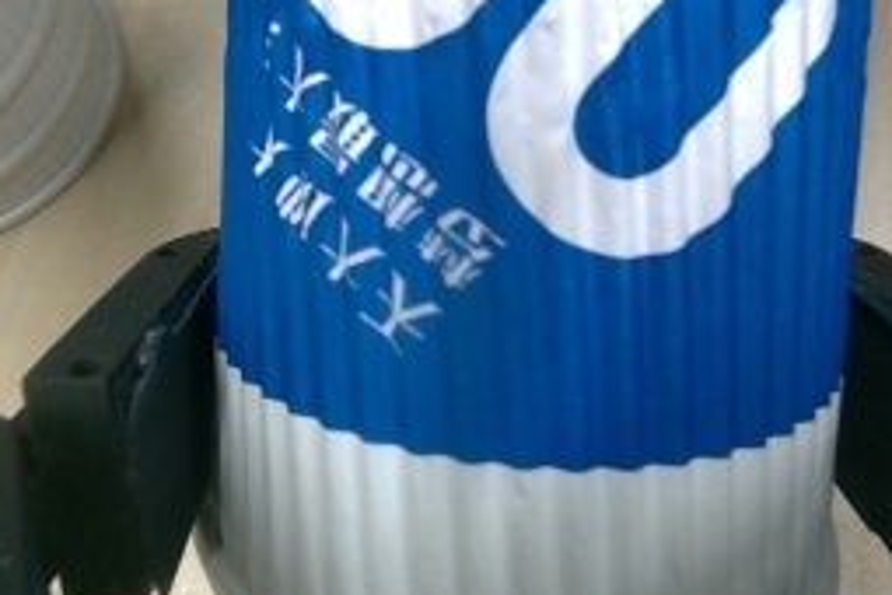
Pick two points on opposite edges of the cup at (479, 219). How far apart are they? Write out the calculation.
True size ≈ 5.1 cm
Opposite edges: (224, 207), (849, 237)
Size in pixels = √((849 - 224)² + (237 - 207)²) = 626 px
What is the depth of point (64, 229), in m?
0.160
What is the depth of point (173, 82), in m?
0.172
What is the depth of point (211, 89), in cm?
17.1
